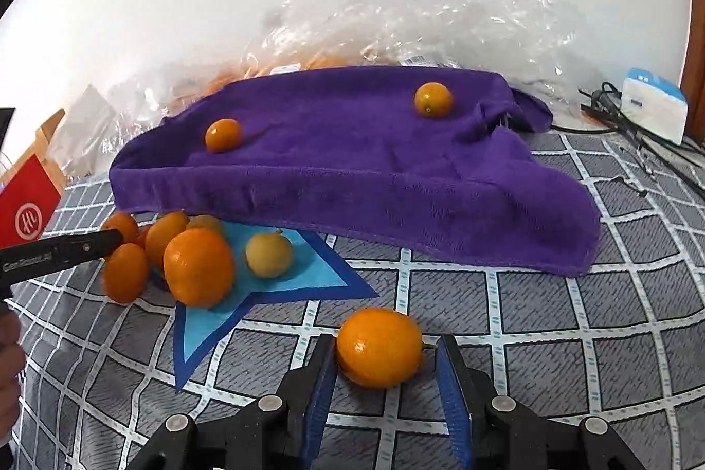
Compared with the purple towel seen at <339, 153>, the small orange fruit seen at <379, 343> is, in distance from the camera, closer.
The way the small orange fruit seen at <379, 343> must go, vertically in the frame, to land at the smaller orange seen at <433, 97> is up.
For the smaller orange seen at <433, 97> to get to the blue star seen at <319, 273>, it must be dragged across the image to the left.
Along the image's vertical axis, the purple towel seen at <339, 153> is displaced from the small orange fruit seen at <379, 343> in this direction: up.
